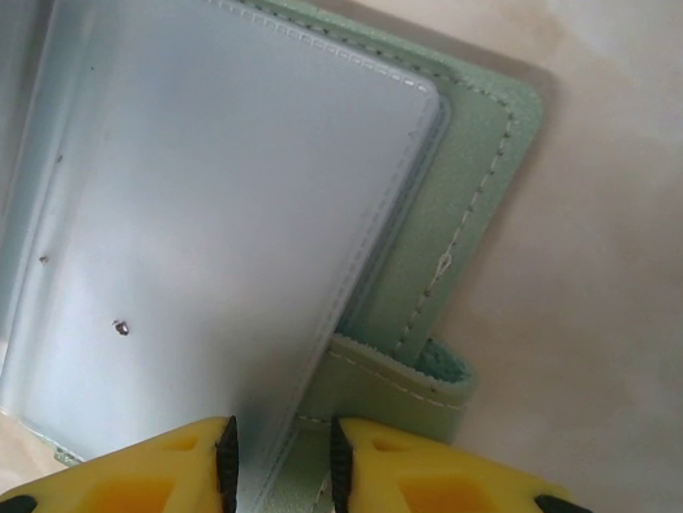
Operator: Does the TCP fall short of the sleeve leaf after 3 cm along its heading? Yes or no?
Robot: no
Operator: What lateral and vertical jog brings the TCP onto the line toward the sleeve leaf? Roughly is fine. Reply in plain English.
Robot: The gripper is lined up with the sleeve leaf once it moves 0 cm left and 4 cm up.
